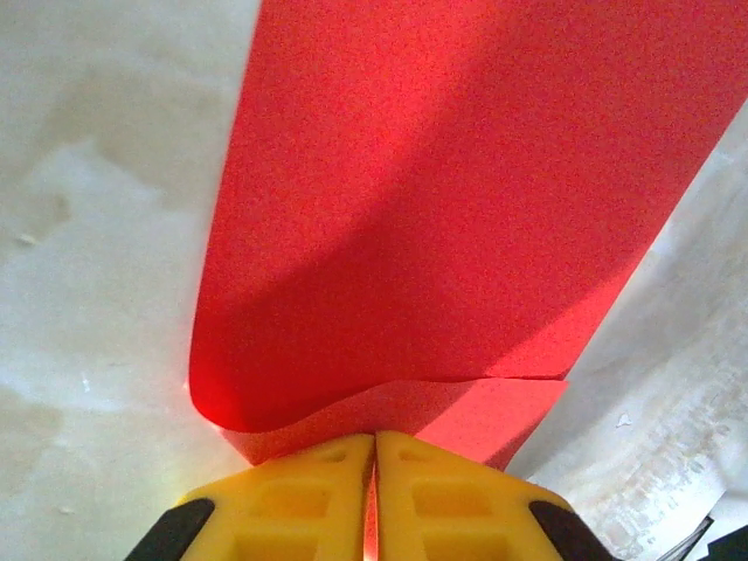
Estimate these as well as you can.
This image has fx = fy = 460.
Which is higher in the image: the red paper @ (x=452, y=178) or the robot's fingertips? In the image, the red paper @ (x=452, y=178) appears higher than the robot's fingertips.
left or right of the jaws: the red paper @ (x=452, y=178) Right, I think.
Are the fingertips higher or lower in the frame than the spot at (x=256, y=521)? The fingertips are higher in the frame.
